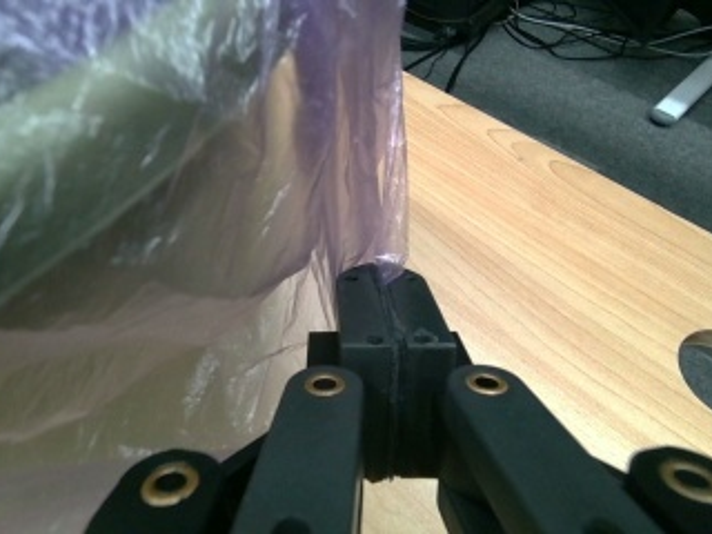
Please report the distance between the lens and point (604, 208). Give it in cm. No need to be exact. The depth is 30 cm.
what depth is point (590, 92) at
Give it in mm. Estimated at 1463 mm.
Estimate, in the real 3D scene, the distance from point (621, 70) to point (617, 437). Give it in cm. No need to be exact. 164 cm
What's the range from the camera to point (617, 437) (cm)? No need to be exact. 22 cm.
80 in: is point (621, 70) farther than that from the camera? no
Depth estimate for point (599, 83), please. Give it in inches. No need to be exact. The depth is 59 in.
